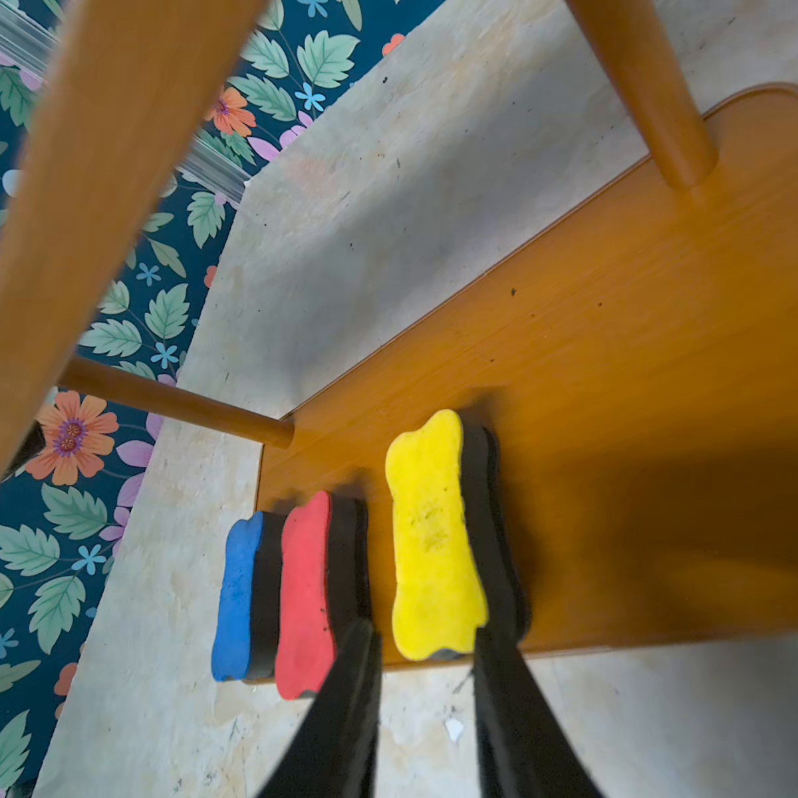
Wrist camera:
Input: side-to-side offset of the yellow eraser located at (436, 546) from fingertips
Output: It's 0.7 centimetres to the right.
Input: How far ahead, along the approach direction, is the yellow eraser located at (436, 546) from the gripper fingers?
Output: Still 4.1 centimetres.
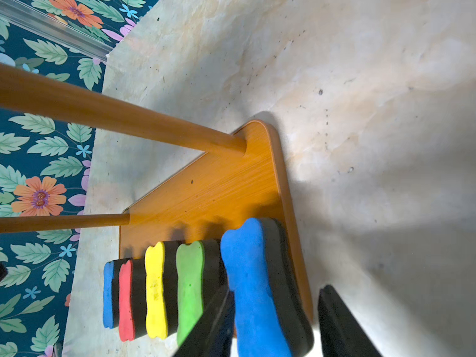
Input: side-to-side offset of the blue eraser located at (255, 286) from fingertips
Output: It's 0.8 centimetres to the left.
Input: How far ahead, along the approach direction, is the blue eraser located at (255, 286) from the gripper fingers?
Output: Still 1.2 centimetres.
